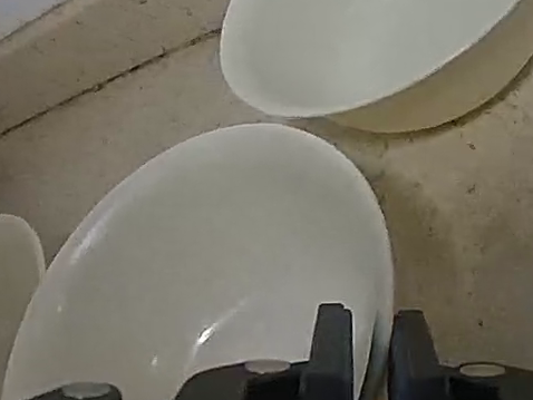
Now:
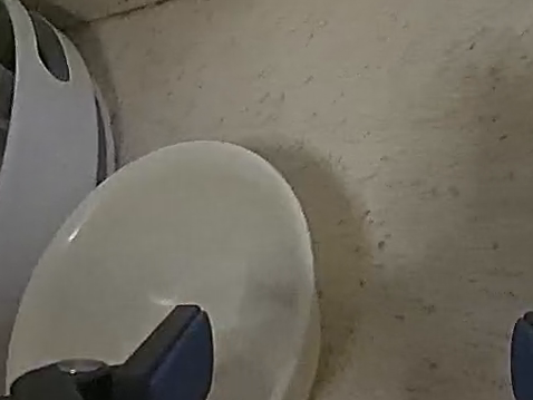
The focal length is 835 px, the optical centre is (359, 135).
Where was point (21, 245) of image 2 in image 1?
out of view
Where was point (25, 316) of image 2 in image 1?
out of view
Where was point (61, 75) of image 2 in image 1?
out of view
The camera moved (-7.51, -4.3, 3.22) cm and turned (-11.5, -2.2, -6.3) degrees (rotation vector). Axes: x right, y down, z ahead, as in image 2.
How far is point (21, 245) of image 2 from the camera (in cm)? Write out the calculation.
Match in image 1: out of view, so can't triangulate
Estimated depth ≈ 27.6 cm
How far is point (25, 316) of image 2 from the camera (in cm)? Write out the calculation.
Match in image 1: out of view, so can't triangulate
Estimated depth ≈ 25.6 cm
